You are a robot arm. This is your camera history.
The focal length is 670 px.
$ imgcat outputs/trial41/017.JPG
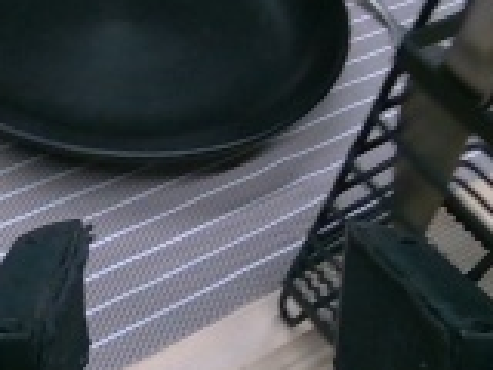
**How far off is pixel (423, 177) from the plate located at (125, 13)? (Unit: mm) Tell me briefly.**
Somewhere around 205 millimeters.

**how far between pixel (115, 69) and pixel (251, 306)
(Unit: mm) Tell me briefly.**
It comes to 132 millimeters.

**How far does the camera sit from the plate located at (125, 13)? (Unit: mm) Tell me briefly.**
Depth: 338 millimeters.

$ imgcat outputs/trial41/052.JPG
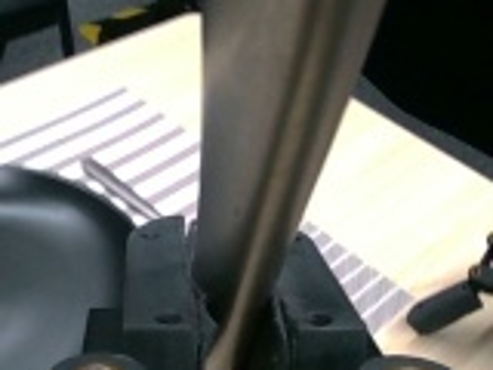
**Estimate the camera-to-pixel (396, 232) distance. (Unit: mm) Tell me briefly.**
It's 463 millimeters away.

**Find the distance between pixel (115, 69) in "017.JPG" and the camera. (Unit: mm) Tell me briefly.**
Looks like 313 millimeters.

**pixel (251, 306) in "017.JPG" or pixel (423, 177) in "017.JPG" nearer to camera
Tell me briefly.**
Pixel (423, 177) in "017.JPG" is closest.

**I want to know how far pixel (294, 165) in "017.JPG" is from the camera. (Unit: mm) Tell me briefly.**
Approximately 304 millimeters.

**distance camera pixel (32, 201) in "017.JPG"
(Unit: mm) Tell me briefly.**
Close to 264 millimeters.

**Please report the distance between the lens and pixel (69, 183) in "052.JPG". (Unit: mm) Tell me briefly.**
Pixel (69, 183) in "052.JPG" sits about 413 millimeters away.

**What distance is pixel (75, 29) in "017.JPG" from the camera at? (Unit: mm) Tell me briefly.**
The camera is 325 millimeters from pixel (75, 29) in "017.JPG".

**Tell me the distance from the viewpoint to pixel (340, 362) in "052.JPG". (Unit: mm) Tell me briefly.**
Approximately 80 millimeters.

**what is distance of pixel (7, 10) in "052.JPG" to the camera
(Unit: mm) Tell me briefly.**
1037 millimeters.

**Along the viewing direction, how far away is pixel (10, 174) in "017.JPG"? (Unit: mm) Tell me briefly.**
271 millimeters.

